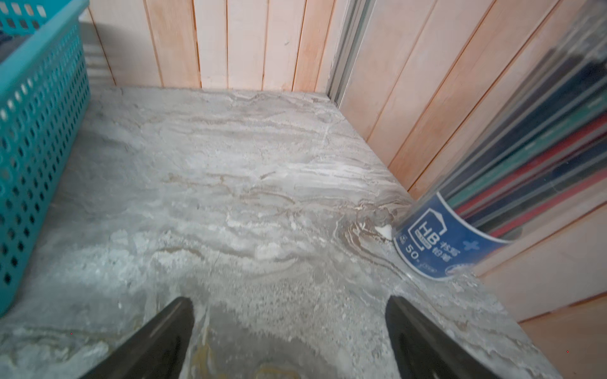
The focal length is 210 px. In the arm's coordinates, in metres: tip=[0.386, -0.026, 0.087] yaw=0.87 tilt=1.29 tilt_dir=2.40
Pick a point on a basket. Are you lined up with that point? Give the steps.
Basket: at (45, 93)
Going straight down, the gripper lands at: (280, 352)
Offset right in the picture: about -0.215 m
Offset up in the picture: about 0.145 m
Picture right, in the arm's axes = (cos(yaw), sin(yaw)) = (cos(0.87), sin(0.87)) = (0.645, 0.764)
Picture up, in the arm's axes = (-sin(yaw), cos(yaw)) = (-0.764, 0.645)
Move = offset right * picture right + offset up * picture up = -0.215 * (0.645, 0.764) + 0.145 * (-0.764, 0.645) = (-0.249, -0.071) m
Goal = tip + move = (0.386, -0.026) + (-0.249, -0.071) = (0.137, -0.097) m
Distance to move = sqrt((-0.249)^2 + (-0.071)^2) = 0.259 m
Lined up (within 0.02 m)? 0.259 >= 0.02, so no
